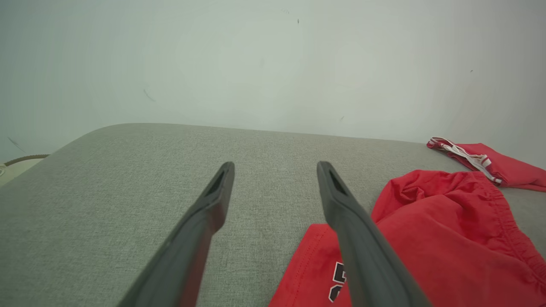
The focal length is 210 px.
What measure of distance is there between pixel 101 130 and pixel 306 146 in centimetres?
39.8

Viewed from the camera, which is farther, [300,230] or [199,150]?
[199,150]

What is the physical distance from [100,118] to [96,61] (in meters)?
0.154

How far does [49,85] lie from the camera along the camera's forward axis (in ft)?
1.708

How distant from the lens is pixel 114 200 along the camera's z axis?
0.226 meters

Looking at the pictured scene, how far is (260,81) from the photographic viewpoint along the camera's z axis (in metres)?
0.560

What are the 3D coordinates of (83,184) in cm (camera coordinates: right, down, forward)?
(-23.1, 4.7, 24.7)

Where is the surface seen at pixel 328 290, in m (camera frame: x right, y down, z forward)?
(0.046, 0.118, 0.168)

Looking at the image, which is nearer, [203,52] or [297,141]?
[297,141]

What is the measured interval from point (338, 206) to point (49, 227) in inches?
10.85

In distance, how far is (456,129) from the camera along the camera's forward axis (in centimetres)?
66.9

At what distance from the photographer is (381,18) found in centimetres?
51.6

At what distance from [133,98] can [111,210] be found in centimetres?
44.0

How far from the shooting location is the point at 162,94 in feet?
1.815

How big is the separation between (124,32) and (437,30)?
0.802 metres

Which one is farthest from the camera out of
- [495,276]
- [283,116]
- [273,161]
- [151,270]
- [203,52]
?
[283,116]

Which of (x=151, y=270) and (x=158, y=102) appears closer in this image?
(x=151, y=270)

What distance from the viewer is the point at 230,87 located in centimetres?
56.0

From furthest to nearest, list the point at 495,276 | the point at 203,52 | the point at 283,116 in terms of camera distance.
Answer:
the point at 283,116 → the point at 203,52 → the point at 495,276

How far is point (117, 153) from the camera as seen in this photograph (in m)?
0.313

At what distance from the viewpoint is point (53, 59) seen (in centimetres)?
49.6

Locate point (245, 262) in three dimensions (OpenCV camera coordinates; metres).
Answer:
(-0.024, 0.103, 0.184)

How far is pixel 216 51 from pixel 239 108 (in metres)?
0.155
